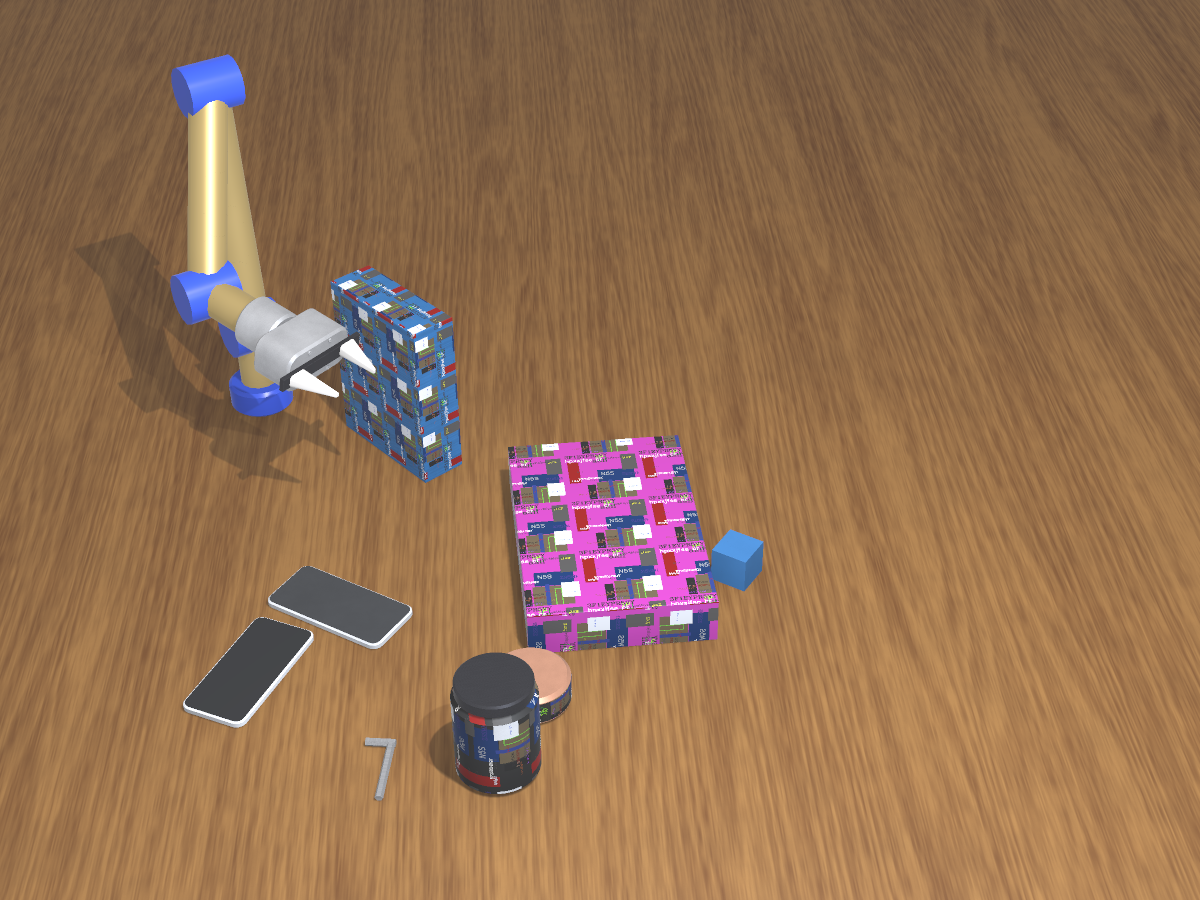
Q1. What's the minimum gripper opening that fits around the box at (x=610, y=545)?
a) 0.20 metres b) 0.38 metres c) 0.11 metres d) 0.72 metres
A1. a)

